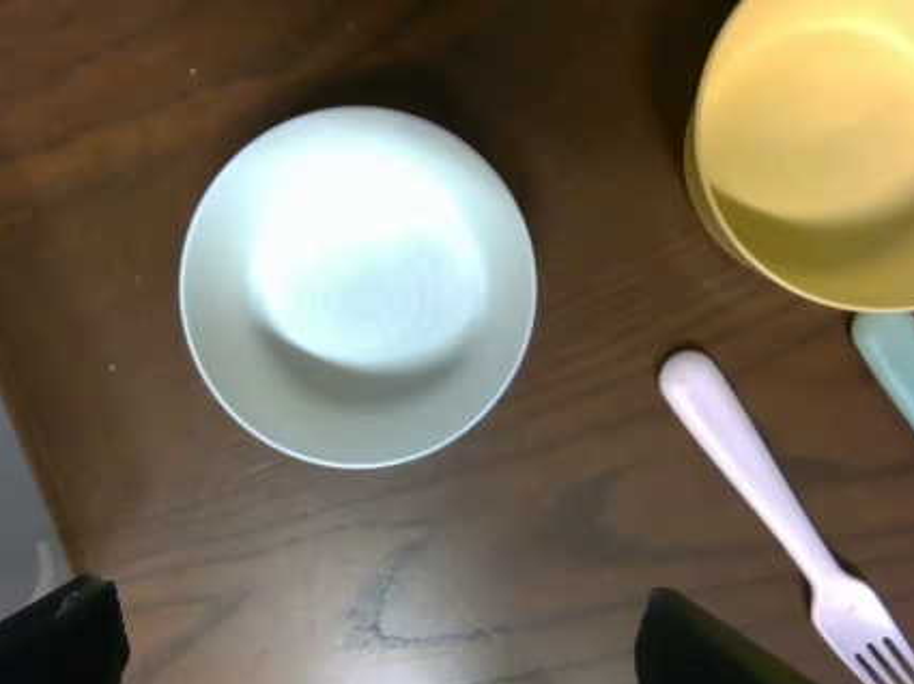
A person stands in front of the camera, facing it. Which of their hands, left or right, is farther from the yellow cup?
Right.
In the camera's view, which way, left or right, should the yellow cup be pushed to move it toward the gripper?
Left.
